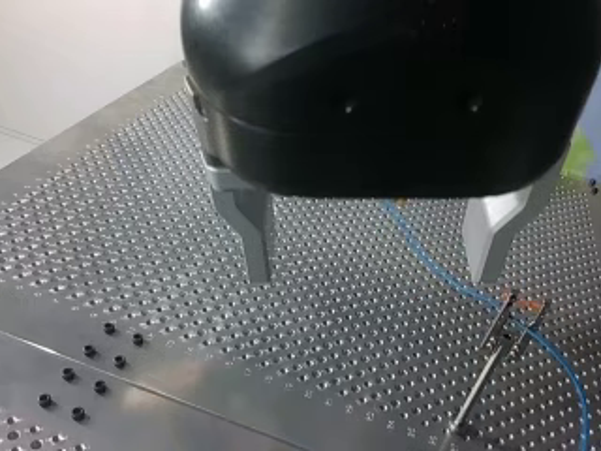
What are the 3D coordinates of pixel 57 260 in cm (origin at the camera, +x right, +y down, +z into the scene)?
(-25.4, 3.7, 61.3)

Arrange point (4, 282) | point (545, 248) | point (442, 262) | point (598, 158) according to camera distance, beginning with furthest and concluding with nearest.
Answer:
point (598, 158) → point (545, 248) → point (442, 262) → point (4, 282)

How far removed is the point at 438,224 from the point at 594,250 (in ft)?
0.77

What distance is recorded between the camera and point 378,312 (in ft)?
2.06

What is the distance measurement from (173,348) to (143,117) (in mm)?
466

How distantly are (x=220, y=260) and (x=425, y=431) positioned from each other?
0.957 ft

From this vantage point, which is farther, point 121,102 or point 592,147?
point 592,147

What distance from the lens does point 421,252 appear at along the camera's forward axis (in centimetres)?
73.7

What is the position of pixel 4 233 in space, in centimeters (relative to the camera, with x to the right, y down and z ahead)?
(-31.6, 0.9, 63.1)

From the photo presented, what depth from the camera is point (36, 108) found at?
2056 millimetres

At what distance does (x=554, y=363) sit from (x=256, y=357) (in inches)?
12.90

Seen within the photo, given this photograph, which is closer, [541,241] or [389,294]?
[389,294]

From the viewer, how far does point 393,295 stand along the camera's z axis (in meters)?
0.66

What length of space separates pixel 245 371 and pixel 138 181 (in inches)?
13.05

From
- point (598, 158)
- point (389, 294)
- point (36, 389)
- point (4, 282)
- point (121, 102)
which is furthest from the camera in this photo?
point (598, 158)

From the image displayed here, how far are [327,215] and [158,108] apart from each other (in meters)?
0.35

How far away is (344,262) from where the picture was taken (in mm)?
692

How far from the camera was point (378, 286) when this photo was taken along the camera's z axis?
2.184 ft

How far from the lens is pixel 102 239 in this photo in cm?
65.1

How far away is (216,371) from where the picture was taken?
52.9 cm

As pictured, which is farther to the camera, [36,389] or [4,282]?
[4,282]

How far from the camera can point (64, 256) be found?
618mm

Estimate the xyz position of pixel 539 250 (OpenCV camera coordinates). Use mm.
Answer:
(336, 36, 787)
